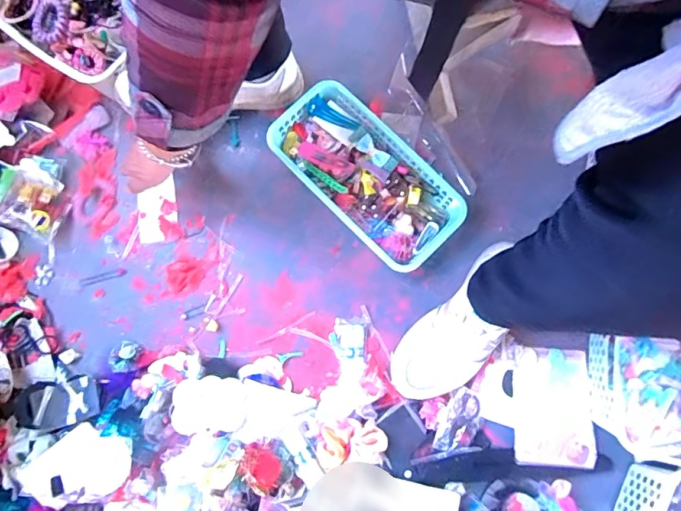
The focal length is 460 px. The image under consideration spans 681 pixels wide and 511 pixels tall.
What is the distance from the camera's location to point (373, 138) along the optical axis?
0.624m

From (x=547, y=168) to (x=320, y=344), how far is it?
411 millimetres

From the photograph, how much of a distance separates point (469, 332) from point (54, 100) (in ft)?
2.142

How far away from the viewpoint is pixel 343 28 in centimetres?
67.1

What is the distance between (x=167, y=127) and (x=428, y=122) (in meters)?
0.370

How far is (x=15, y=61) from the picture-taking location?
0.618 meters

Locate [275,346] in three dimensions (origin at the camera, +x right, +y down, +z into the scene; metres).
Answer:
(-0.085, 0.120, 0.602)

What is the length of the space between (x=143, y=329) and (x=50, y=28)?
0.392 meters

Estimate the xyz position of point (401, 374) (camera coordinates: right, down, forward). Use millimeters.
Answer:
(75, 145, 563)

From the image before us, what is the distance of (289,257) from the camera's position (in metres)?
0.628

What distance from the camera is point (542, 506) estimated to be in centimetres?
55.3

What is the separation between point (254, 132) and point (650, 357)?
21.80 inches

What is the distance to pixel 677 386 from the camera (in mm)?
466

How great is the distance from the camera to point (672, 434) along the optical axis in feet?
1.530

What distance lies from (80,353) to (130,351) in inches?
2.83

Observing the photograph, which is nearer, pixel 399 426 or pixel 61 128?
pixel 399 426

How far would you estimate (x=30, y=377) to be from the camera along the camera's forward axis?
1.948 ft

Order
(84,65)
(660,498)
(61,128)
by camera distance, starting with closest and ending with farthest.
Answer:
(660,498) → (84,65) → (61,128)

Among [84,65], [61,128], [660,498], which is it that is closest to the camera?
[660,498]

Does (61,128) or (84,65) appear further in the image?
(61,128)

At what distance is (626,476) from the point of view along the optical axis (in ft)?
1.843

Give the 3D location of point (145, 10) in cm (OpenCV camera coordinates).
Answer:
(-13.0, -16.3, 30.5)

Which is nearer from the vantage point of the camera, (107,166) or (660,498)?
(660,498)
